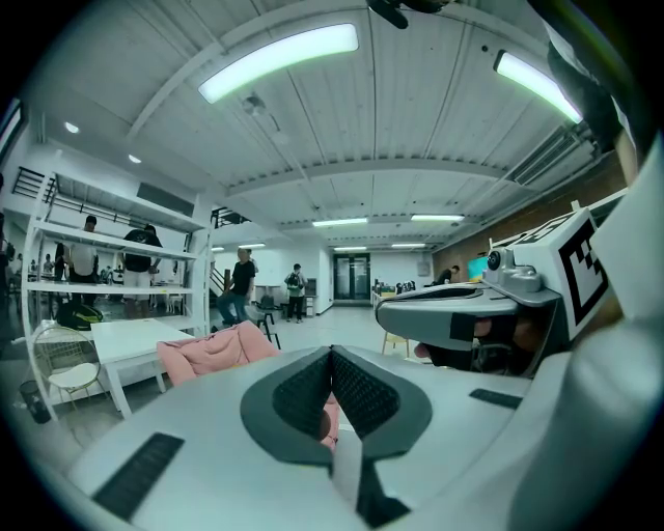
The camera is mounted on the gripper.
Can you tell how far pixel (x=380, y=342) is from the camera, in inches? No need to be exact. Depth: 108 inches.
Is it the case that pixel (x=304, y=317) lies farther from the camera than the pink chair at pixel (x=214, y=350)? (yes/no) yes
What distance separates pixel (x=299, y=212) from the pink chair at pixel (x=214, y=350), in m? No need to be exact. Somewhere around 3.65 meters.
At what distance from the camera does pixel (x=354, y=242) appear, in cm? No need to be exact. 525 centimeters, roughly.
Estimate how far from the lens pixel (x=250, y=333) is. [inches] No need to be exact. 37 inches, roughly.
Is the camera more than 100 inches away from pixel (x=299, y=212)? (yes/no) yes
